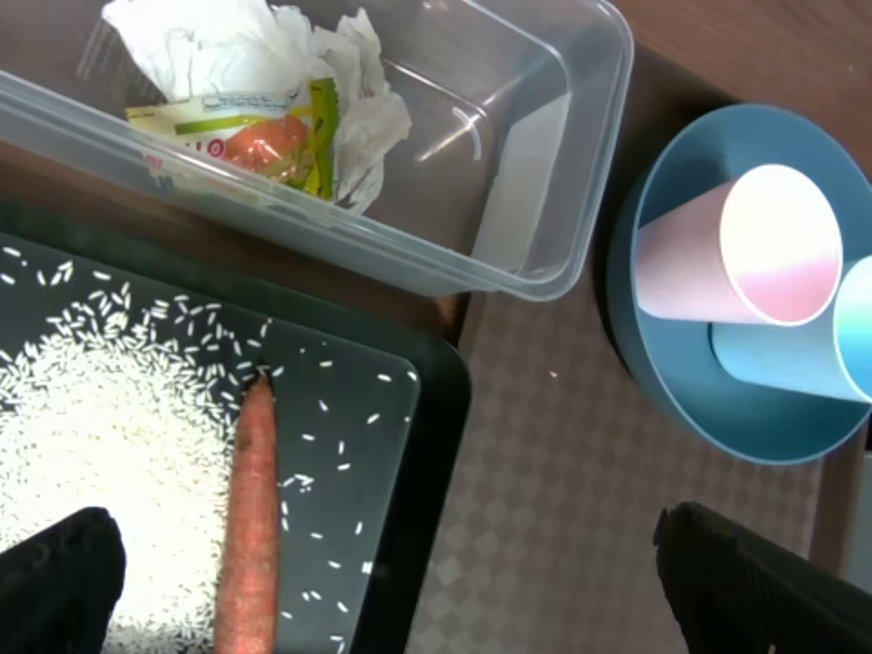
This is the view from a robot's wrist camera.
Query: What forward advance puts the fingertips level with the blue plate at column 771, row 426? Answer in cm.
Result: approximately 21.4cm
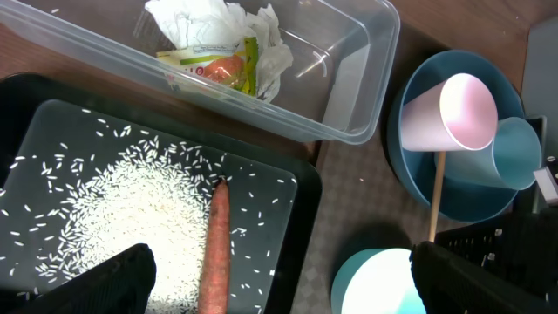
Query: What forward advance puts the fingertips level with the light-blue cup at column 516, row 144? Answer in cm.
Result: approximately 22.1cm
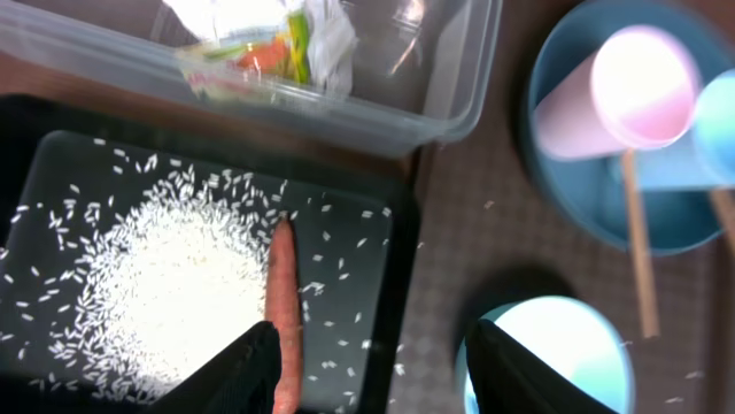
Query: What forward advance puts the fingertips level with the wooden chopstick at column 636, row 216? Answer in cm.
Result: approximately 16.5cm
